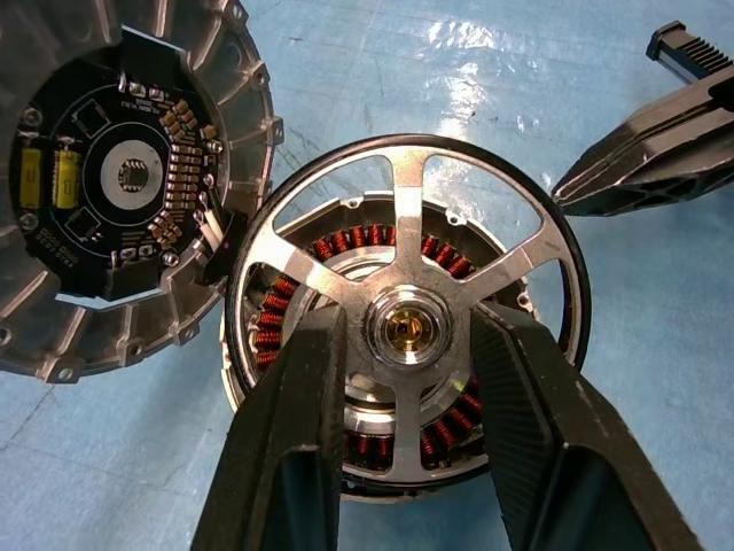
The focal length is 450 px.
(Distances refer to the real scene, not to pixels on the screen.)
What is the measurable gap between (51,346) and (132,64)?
0.063 meters

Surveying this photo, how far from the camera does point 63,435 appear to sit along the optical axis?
15.9cm

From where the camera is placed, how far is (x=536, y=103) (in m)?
0.216

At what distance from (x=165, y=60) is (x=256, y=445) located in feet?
0.290

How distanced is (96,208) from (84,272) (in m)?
0.015

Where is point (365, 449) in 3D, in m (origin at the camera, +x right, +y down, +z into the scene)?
(0.000, 0.047, 0.122)

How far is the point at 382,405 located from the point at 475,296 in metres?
0.047

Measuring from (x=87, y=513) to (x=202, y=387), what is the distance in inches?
2.09

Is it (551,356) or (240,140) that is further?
(240,140)

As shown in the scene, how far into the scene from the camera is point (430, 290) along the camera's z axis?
9.7 centimetres

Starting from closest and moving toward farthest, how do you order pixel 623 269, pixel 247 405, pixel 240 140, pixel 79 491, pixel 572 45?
pixel 247 405
pixel 240 140
pixel 79 491
pixel 623 269
pixel 572 45

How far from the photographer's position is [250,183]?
0.136m

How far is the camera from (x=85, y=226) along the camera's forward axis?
0.100m

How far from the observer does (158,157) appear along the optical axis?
111 millimetres

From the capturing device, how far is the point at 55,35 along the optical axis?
7.9cm

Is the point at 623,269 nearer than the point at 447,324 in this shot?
No

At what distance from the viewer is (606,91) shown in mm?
218

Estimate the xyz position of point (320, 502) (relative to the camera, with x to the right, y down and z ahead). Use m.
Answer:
(-0.006, 0.031, 0.061)

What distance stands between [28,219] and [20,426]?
114 millimetres

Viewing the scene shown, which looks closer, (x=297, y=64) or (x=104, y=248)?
(x=104, y=248)

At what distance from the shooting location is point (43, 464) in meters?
0.155

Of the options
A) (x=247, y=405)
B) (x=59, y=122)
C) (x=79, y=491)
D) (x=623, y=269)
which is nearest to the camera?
(x=247, y=405)

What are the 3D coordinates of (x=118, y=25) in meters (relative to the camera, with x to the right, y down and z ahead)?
(-0.049, -0.050, 0.088)
